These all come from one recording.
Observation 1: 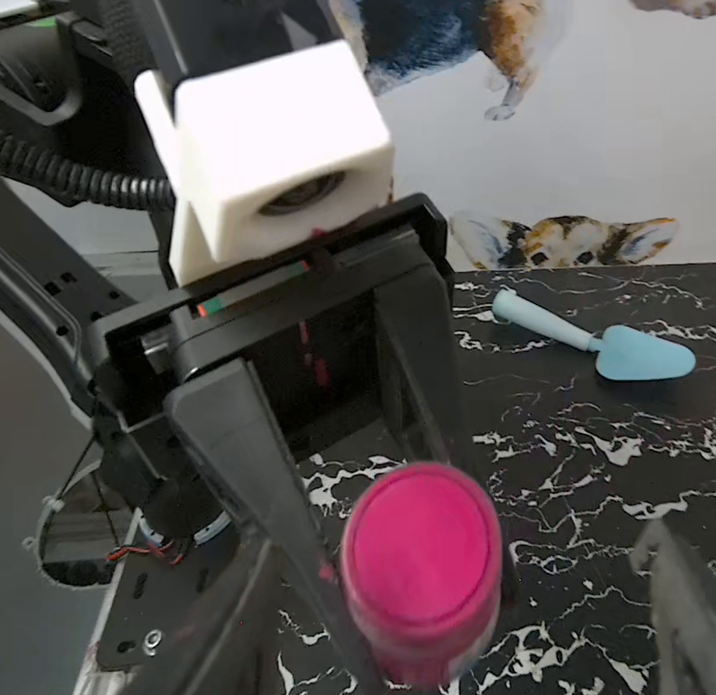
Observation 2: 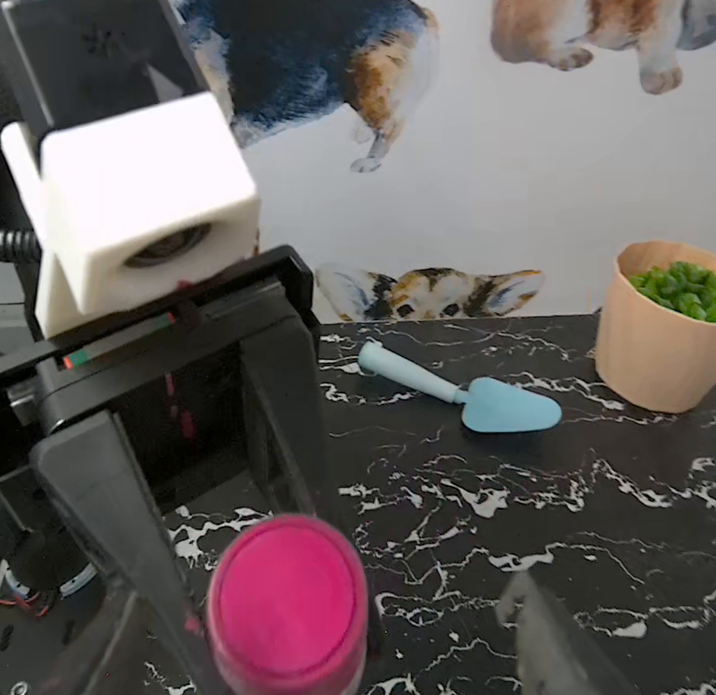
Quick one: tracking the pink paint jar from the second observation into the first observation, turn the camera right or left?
right
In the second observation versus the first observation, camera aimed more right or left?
right
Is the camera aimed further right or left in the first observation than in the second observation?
left
